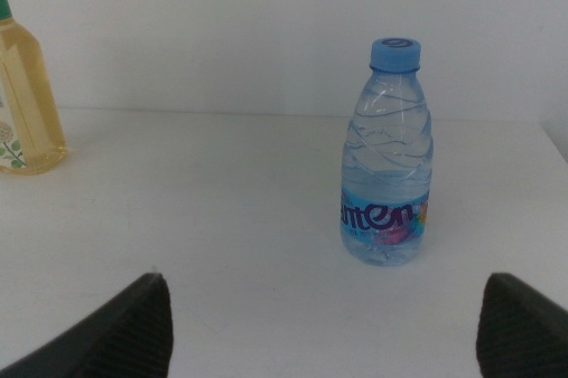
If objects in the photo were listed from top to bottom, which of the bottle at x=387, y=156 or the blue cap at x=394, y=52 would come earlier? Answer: The blue cap
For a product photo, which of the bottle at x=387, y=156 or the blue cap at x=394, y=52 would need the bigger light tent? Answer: The bottle
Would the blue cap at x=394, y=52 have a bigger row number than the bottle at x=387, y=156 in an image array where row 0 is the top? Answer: No
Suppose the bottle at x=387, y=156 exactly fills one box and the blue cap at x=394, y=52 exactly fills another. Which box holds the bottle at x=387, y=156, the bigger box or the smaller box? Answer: The bigger box
